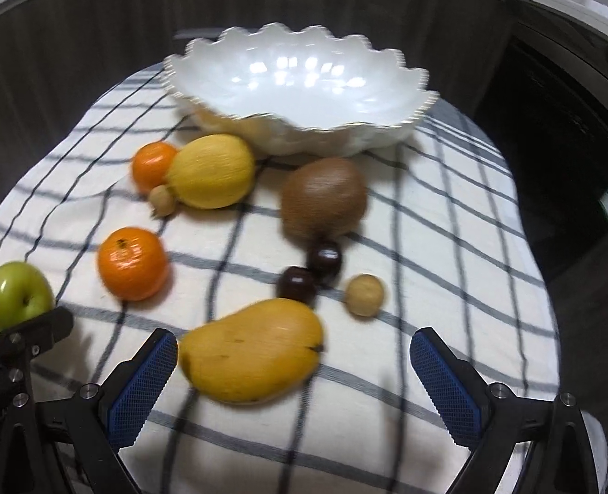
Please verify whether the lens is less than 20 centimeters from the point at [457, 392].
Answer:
Yes.
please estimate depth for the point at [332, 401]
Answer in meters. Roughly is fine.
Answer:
0.14
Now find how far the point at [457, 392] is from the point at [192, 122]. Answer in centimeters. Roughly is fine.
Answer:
32
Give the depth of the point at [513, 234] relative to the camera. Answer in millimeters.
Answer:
241
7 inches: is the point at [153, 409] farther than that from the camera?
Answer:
No.
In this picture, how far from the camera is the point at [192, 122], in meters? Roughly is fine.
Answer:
0.27
